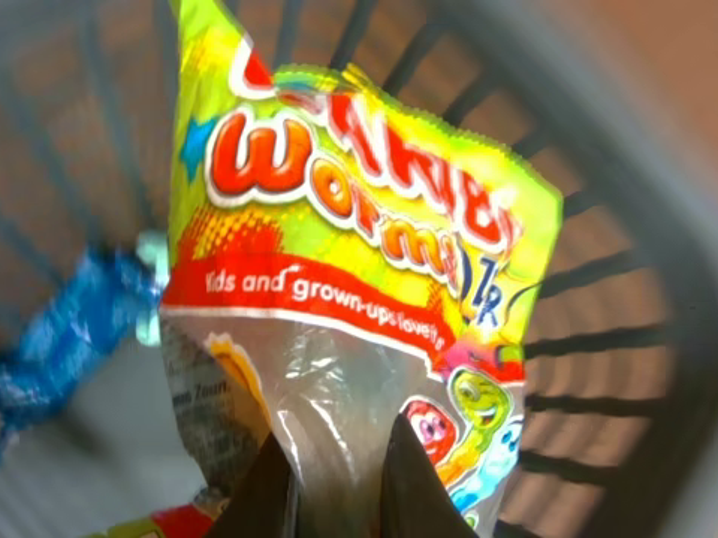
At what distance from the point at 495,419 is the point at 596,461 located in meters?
0.121

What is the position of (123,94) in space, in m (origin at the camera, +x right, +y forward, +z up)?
(-0.118, 0.236, 0.087)

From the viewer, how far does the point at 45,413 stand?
12.54 inches

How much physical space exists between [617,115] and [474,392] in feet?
0.467

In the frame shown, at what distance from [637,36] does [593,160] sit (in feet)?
1.233

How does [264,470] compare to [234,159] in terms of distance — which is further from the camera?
[234,159]

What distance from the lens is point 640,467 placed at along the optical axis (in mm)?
192

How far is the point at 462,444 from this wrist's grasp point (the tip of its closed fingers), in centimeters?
3.8

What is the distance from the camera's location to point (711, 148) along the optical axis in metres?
0.512

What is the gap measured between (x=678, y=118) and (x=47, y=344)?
610 millimetres

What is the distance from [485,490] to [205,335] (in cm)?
7.9

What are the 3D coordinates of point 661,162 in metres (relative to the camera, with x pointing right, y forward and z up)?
(0.122, 0.202, 0.043)

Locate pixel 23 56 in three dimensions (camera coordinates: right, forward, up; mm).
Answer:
(-133, 184, 85)

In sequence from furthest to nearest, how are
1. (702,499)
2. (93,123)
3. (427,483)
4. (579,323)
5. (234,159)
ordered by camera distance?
(579,323), (93,123), (702,499), (234,159), (427,483)

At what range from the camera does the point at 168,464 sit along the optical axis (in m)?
0.339

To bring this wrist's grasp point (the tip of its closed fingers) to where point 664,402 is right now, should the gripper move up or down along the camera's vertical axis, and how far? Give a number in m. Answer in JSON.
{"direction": "down", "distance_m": 0.021}

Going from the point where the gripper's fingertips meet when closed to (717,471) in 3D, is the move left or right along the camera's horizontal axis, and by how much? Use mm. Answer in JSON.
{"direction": "right", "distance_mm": 128}

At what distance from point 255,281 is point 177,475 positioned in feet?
1.027

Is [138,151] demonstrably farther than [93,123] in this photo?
Yes

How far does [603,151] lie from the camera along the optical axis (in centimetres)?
20.8

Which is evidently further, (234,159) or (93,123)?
(93,123)

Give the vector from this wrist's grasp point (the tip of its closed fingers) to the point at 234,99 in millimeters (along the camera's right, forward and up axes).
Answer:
(-19, 1, 68)

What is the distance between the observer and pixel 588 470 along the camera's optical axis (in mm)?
211

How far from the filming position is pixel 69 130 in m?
0.228

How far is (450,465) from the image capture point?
0.114 metres

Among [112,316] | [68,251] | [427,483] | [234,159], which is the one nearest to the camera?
[427,483]

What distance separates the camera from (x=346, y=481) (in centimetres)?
6.9
